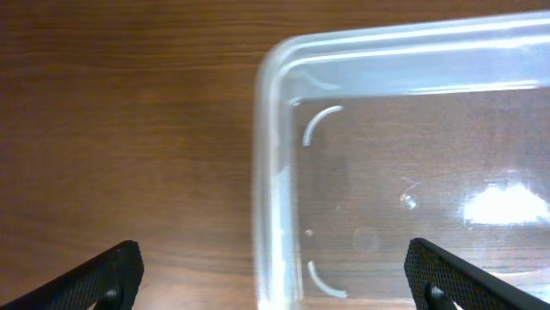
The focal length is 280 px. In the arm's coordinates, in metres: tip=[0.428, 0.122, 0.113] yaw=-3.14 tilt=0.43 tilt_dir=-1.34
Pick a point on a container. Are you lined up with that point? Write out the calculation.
Container: at (401, 145)
Going straight down, the gripper lands at: (290, 192)
Offset right in the picture ≈ 0.082 m
Offset up in the picture ≈ 0.038 m
Picture right, in the arm's axes = (cos(yaw), sin(yaw)) = (cos(-3.14), sin(-3.14)) = (-1.000, -0.002)
Picture up, in the arm's axes = (-sin(yaw), cos(yaw)) = (0.002, -1.000)
Move = offset right · picture right + offset up · picture up = 0.082 · (-1.000, -0.002) + 0.038 · (0.002, -1.000) = (-0.082, -0.038) m
New position = tip + move = (0.428, 0.122) + (-0.082, -0.038) = (0.346, 0.084) m
Distance to move = √((-0.082)² + (-0.038)²) = 0.090 m
Lined up (within 0.02 m)? 0.090 ≥ 0.02, so no
